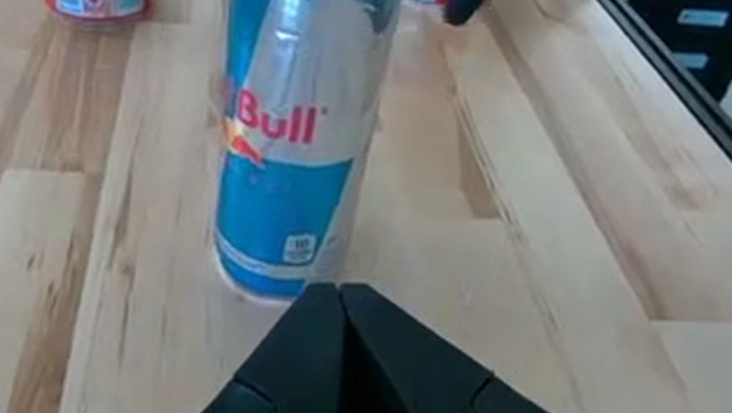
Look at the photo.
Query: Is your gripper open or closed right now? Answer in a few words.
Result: Closed, with the fingertips together.
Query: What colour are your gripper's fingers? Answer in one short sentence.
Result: My gripper's fingers are black.
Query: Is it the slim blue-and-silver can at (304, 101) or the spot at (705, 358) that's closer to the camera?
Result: The slim blue-and-silver can at (304, 101)
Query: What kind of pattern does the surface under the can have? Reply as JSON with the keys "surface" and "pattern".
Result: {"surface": "wooden tabletop", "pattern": "wood grain in joined strips"}
